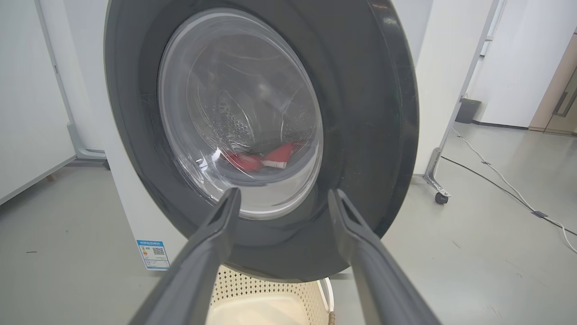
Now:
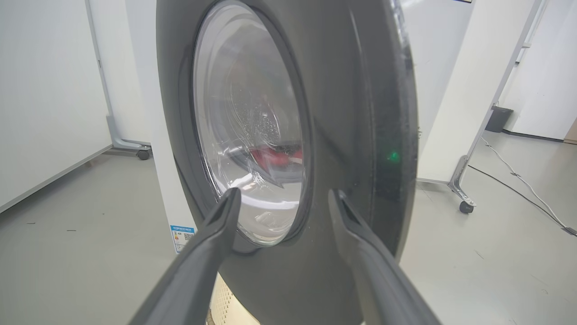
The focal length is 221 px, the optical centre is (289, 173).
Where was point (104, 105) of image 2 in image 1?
[64, 113]
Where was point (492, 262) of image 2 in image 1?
[468, 251]
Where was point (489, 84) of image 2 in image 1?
[456, 77]
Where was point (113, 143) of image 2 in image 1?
[77, 154]
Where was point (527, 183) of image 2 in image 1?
[497, 171]
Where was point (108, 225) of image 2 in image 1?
[73, 244]
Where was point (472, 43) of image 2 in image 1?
[438, 37]
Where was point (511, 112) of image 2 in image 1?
[479, 103]
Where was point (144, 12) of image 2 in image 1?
[87, 12]
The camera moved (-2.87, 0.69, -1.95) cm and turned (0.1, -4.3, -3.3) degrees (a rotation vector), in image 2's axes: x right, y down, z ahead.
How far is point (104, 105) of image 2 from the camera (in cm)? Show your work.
Match in image 1: (64, 113)
Lens distortion: too large to triangulate
Depth ≈ 105.2 cm
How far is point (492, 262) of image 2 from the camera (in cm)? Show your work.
Match in image 1: (468, 251)
Lens distortion: too large to triangulate
Depth ≈ 74.7 cm
